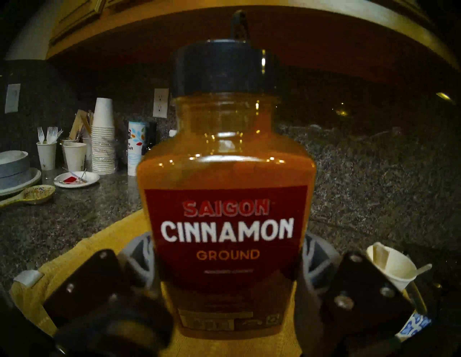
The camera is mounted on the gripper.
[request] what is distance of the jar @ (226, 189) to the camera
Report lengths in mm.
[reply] 67 mm
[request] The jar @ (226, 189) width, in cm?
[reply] 7.3 cm
